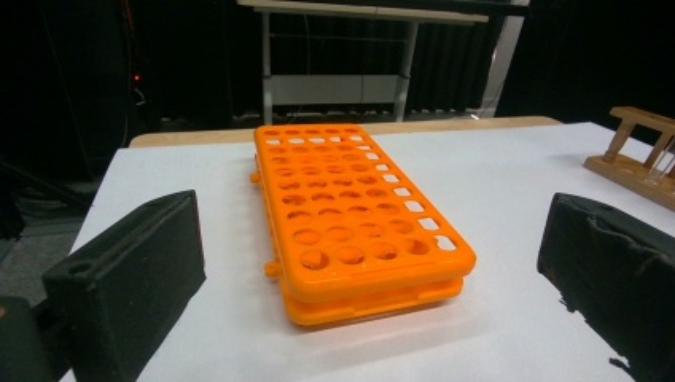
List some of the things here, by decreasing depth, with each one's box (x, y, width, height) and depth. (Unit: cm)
white metal frame table: [237, 0, 252, 124], 175.5 cm
wooden test tube rack: [584, 107, 91, 103], 44.0 cm
orange test tube rack: [252, 124, 224, 201], 23.5 cm

